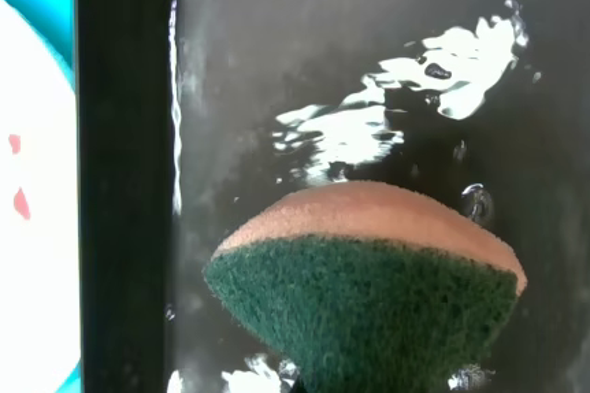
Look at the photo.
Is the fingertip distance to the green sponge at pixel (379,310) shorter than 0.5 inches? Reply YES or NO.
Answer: NO
